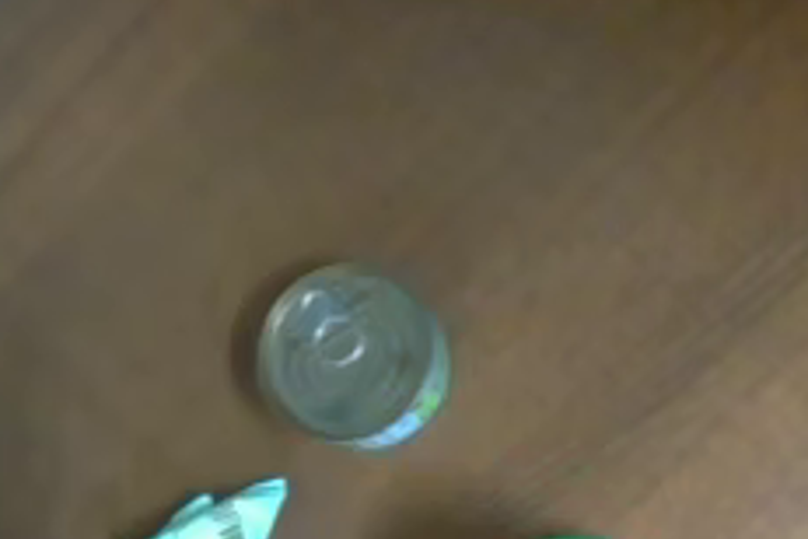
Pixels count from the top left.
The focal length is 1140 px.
Question: Can I get the width of the can seen at (355, 351)? I need it in inches.
Answer: 3.2

